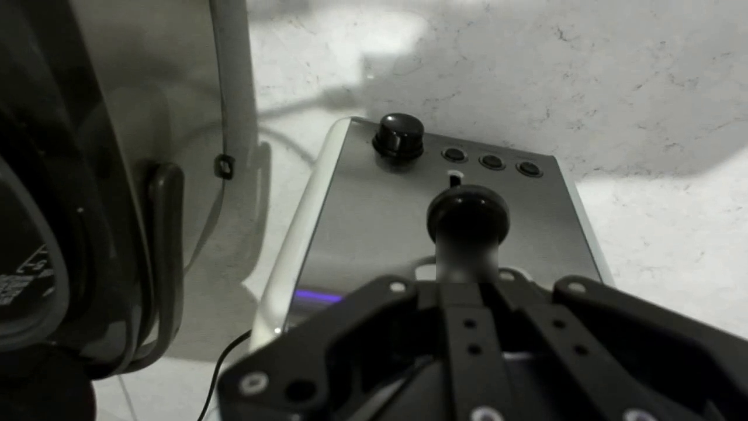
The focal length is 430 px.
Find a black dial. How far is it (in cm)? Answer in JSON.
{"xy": [401, 137], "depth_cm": 23.0}
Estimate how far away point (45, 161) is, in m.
0.146
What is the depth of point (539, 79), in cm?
26.4
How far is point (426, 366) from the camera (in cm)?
9.4
